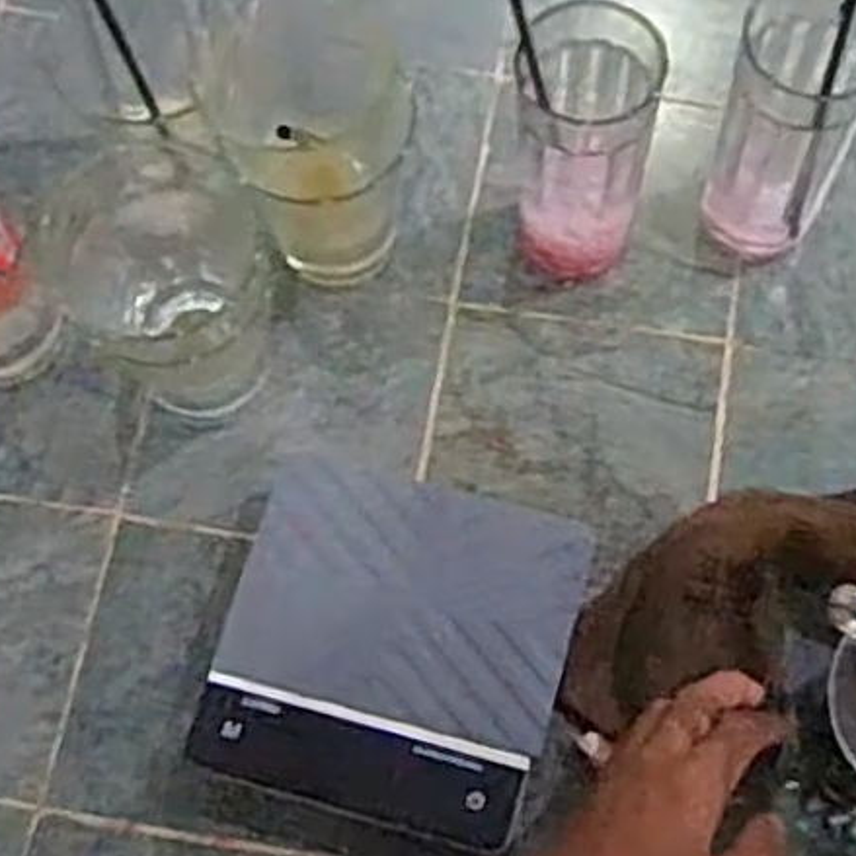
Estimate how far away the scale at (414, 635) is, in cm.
60.3
